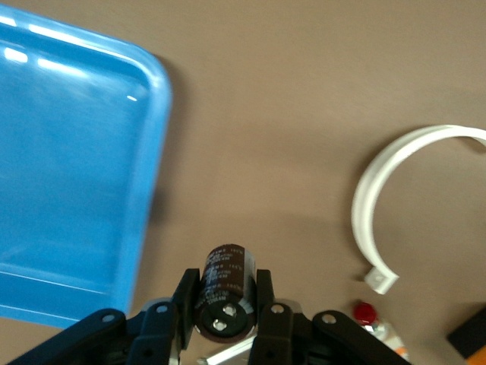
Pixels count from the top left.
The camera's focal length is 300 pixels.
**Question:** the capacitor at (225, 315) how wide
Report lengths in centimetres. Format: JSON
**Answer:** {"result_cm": 2.6}

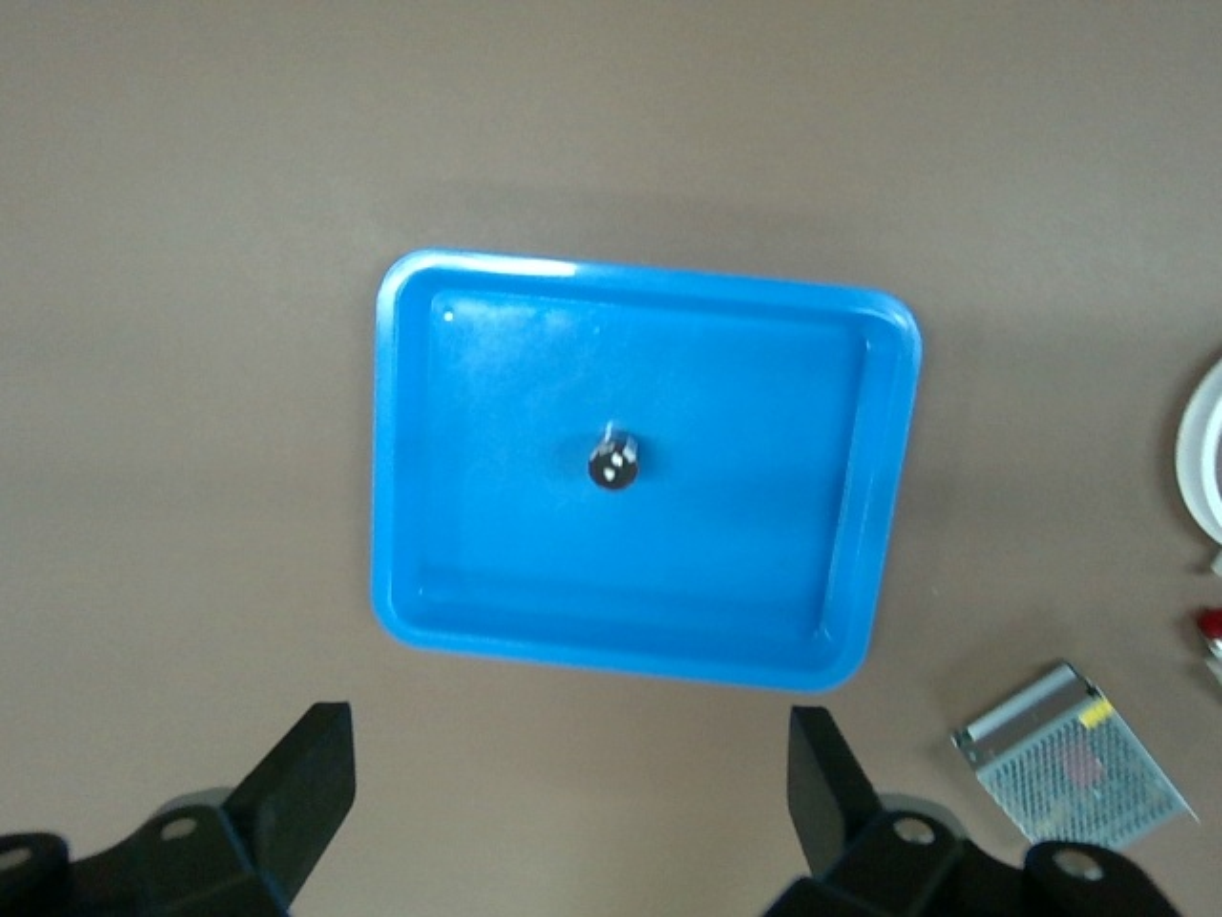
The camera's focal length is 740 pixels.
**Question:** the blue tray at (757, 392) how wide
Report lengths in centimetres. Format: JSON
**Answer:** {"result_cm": 33.4}

